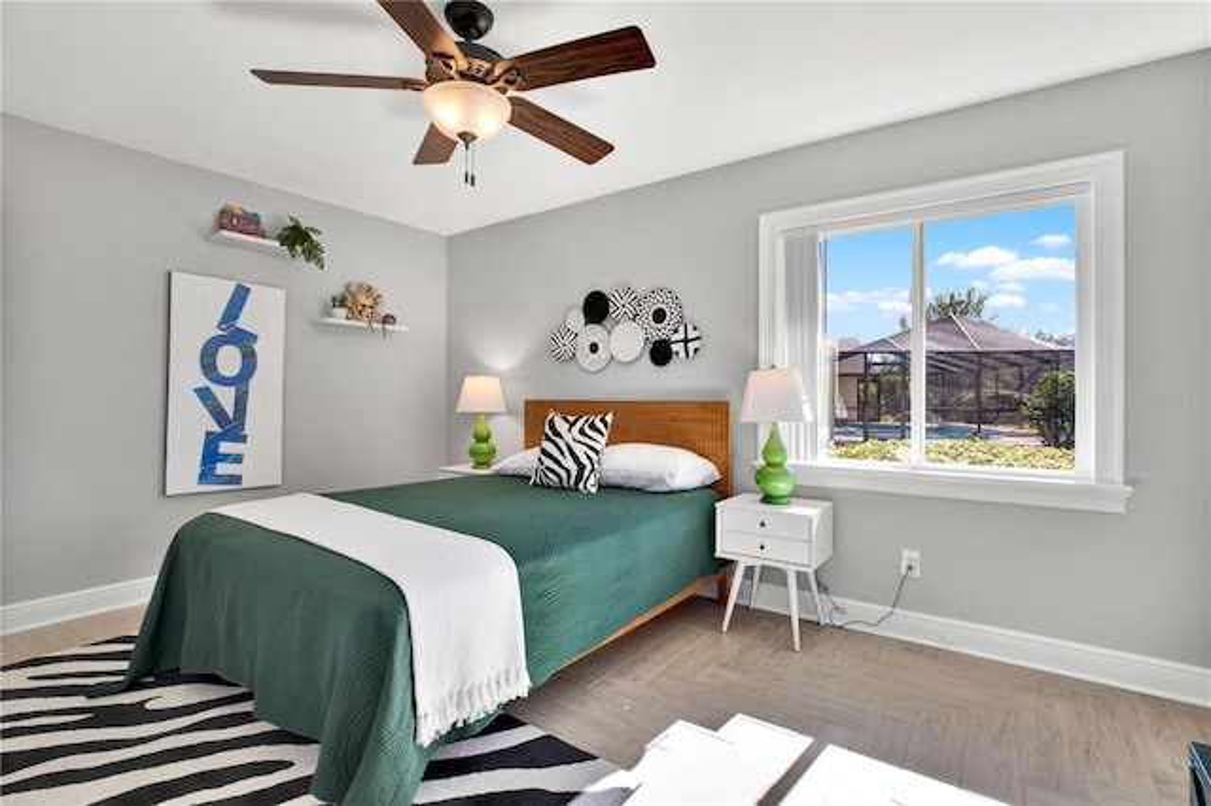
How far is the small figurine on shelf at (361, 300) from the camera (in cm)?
421.1
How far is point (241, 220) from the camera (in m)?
3.522
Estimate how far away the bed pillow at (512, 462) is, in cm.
356.5
